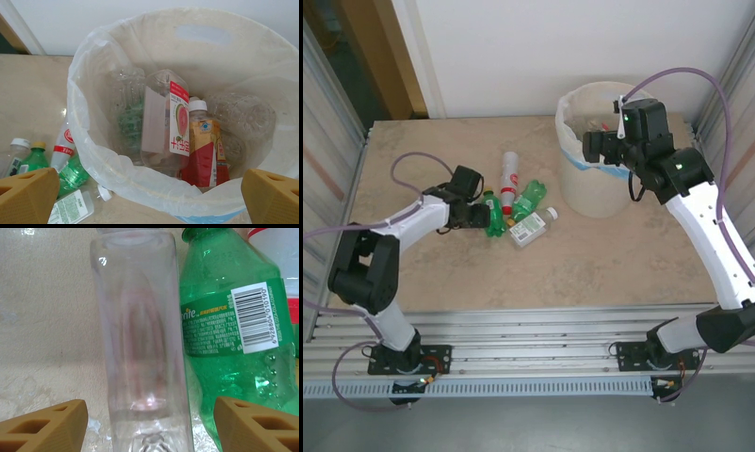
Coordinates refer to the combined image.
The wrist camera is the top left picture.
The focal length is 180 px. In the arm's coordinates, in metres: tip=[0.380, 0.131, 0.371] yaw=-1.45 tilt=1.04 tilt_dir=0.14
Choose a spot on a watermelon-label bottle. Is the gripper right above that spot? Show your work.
Watermelon-label bottle: at (163, 121)
Where the gripper would land: (153, 194)
Error right in the image ≈ 0.013 m
Error up in the image ≈ 0.097 m
Image right, in the arm's axes = (cos(yaw), sin(yaw)) = (cos(-1.45), sin(-1.45)) = (0.121, -0.993)
Image up, in the arm's axes = (-sin(yaw), cos(yaw)) = (0.993, 0.121)
Move = error right × image right + error up × image up = 0.013 × (0.121, -0.993) + 0.097 × (0.993, 0.121) = (0.098, -0.001) m
Goal = tip + move = (0.380, 0.131) + (0.098, -0.001) = (0.478, 0.130) m
Distance to move = √(0.098² + (-0.001)²) = 0.098 m
Lined up (within 0.02 m)? 0.098 ≥ 0.02, so no
